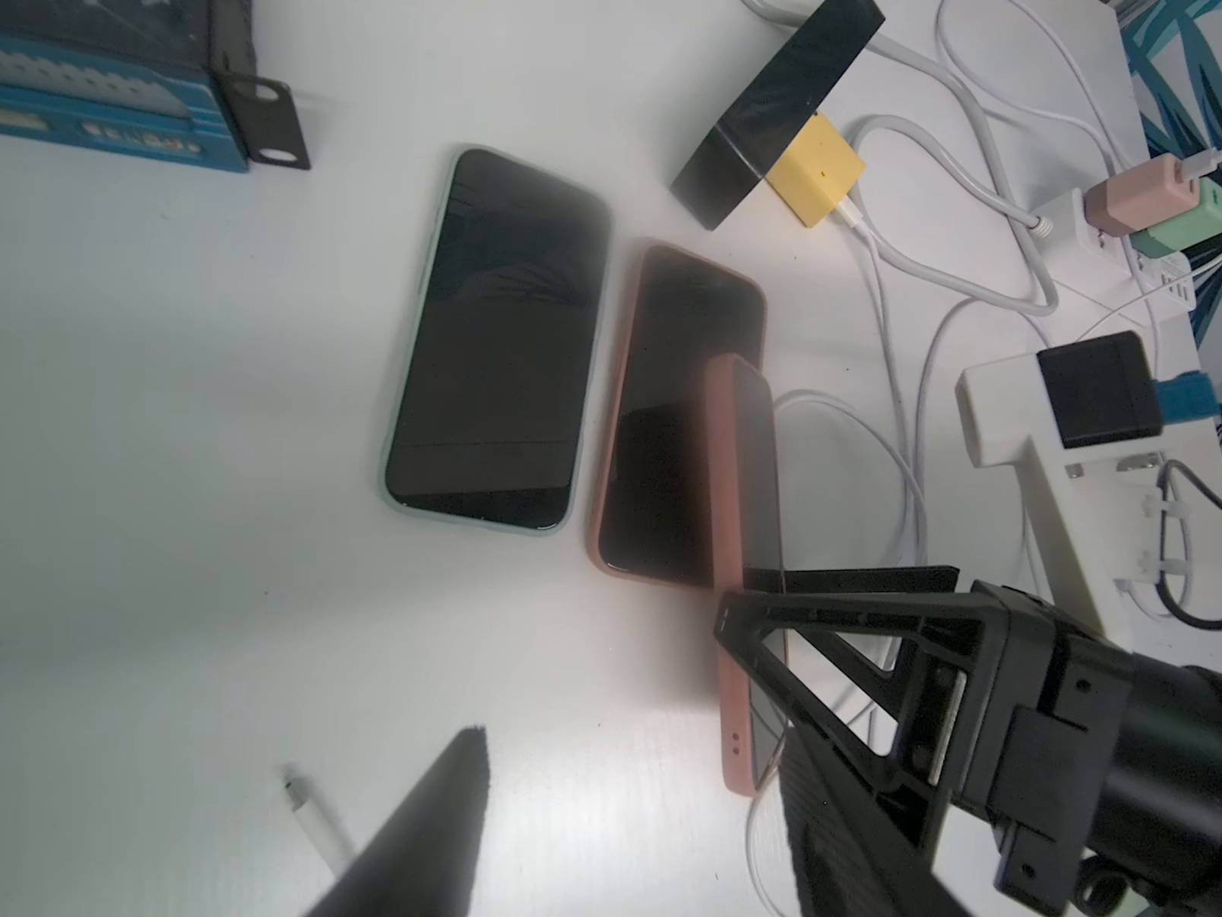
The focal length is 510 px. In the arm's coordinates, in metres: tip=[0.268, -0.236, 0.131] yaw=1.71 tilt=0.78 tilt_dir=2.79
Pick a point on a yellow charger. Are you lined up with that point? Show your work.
Yellow charger: pixel (816, 170)
Going straight down, the gripper lands at: (505, 653)
Offset right in the picture ≈ 0.148 m
Offset up in the picture ≈ 0.223 m
Picture right, in the arm's axes = (cos(yaw), sin(yaw)) = (cos(1.71), sin(1.71)) = (-0.139, 0.990)
Picture up, in the arm's axes = (-sin(yaw), cos(yaw)) = (-0.990, -0.139)
Move = offset right × picture right + offset up × picture up = 0.148 × (-0.139, 0.990) + 0.223 × (-0.990, -0.139) = (-0.241, 0.116) m
New position = tip + move = (0.268, -0.236) + (-0.241, 0.116) = (0.027, -0.120) m
Distance to move = √((-0.241)² + 0.116²) = 0.267 m
Lined up (within 0.02 m)? 0.267 ≥ 0.02, so no
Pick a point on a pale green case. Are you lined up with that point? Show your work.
Pale green case: pixel (499, 333)
Going straight down, the gripper lands at: (505, 653)
Offset right in the picture ≈ -0.010 m
Offset up in the picture ≈ 0.117 m
Picture right, in the arm's axes = (cos(yaw), sin(yaw)) = (cos(1.71), sin(1.71)) = (-0.139, 0.990)
Picture up, in the arm's axes = (-sin(yaw), cos(yaw)) = (-0.990, -0.139)
Move = offset right × picture right + offset up × picture up = -0.010 × (-0.139, 0.990) + 0.117 × (-0.990, -0.139) = (-0.114, -0.026) m
New position = tip + move = (0.268, -0.236) + (-0.114, -0.026) = (0.154, -0.262) m
Distance to move = √((-0.114)² + (-0.026)²) = 0.117 m
Lined up (within 0.02 m)? 0.117 ≥ 0.02, so no
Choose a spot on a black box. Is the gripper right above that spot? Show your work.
Black box: pixel (774, 104)
Going straight down, the gripper lands at: (505, 653)
Offset right in the picture ≈ 0.101 m
Offset up in the picture ≈ 0.225 m
Picture right, in the arm's axes = (cos(yaw), sin(yaw)) = (cos(1.71), sin(1.71)) = (-0.139, 0.990)
Picture up, in the arm's axes = (-sin(yaw), cos(yaw)) = (-0.990, -0.139)
Move = offset right × picture right + offset up × picture up = 0.101 × (-0.139, 0.990) + 0.225 × (-0.990, -0.139) = (-0.237, 0.069) m
New position = tip + move = (0.268, -0.236) + (-0.237, 0.069) = (0.031, -0.167) m
Distance to move = √((-0.237)² + 0.069²) = 0.247 m
Lined up (within 0.02 m)? 0.247 ≥ 0.02, so no
